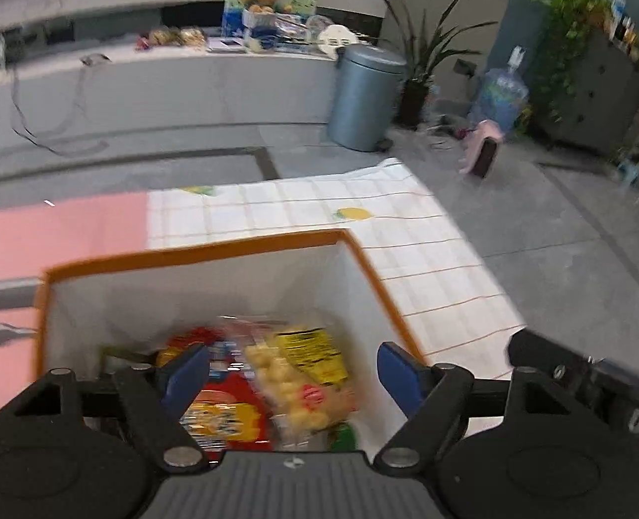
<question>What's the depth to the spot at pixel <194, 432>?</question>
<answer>20.7 centimetres.</answer>
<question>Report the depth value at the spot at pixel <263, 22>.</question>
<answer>122.7 centimetres.</answer>
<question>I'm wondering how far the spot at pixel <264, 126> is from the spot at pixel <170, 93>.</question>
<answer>40.9 centimetres.</answer>
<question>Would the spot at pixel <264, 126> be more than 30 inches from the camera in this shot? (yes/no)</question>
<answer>Yes.</answer>
